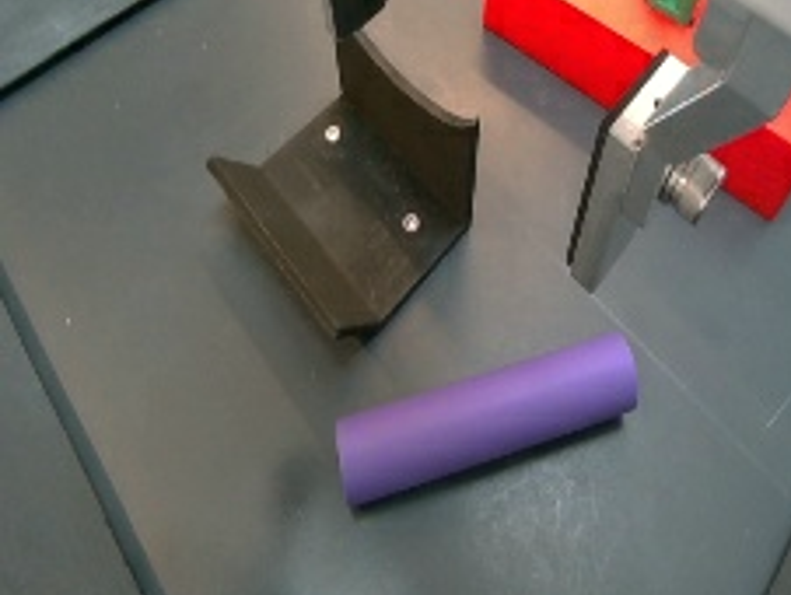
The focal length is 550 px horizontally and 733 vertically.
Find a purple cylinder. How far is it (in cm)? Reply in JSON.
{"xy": [390, 449], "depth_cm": 25.6}
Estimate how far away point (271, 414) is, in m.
0.293
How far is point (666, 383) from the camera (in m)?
0.303
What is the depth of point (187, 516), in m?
0.270
